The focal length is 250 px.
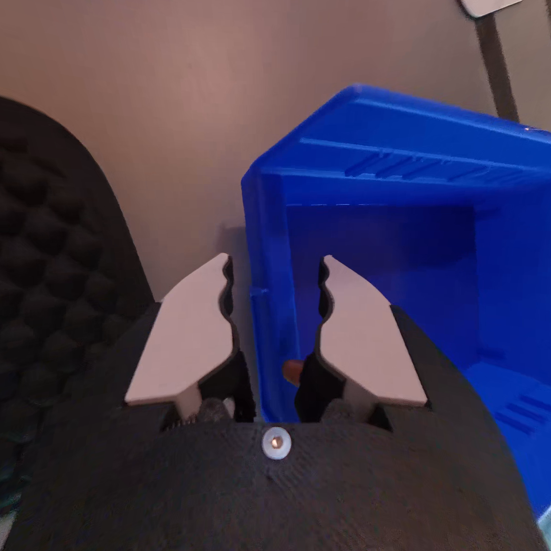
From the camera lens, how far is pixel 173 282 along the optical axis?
5.95 inches

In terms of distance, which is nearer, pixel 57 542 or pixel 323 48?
pixel 57 542

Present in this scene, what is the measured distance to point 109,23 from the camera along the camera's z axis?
13.3cm

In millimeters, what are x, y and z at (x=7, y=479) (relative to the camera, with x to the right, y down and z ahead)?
(-116, 88, 108)

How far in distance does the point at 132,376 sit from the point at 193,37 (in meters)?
0.19

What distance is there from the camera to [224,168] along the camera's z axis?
162mm

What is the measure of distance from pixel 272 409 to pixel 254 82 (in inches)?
8.19

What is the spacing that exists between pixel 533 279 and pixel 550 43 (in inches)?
14.69

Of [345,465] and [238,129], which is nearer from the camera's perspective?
[345,465]

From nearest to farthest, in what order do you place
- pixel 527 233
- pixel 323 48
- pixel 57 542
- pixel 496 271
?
pixel 57 542 < pixel 323 48 < pixel 527 233 < pixel 496 271

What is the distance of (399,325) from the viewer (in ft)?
0.28

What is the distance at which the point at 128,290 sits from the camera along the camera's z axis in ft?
0.41

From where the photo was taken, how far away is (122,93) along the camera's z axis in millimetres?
136

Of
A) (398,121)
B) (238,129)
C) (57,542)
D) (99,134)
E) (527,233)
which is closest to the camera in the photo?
(57,542)

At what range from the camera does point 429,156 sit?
5.06 inches

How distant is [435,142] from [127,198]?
161mm

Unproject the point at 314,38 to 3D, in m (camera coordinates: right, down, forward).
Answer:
(0.029, -0.182, 0.187)

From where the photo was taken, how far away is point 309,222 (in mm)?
187

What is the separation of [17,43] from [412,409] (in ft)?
0.73

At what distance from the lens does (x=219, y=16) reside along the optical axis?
6.16 inches

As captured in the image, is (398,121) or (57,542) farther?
(398,121)

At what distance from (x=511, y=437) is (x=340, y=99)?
270 mm

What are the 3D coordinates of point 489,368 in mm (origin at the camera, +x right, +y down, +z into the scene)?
(242, 104, 282)
